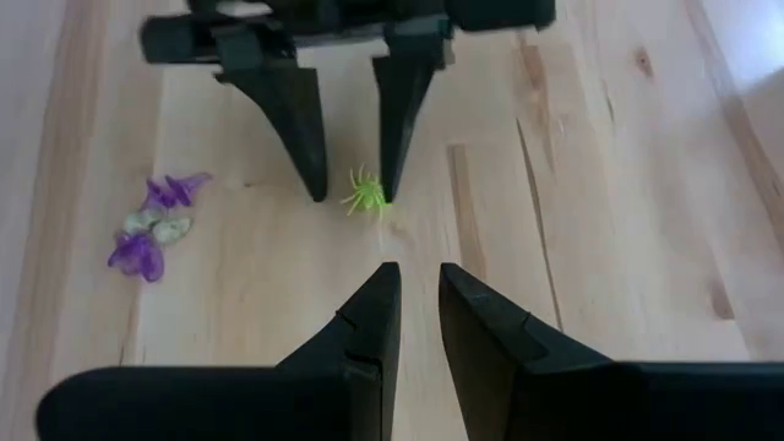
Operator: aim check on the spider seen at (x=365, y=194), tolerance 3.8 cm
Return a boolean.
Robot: true
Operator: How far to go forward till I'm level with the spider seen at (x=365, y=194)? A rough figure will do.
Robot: around 12 cm
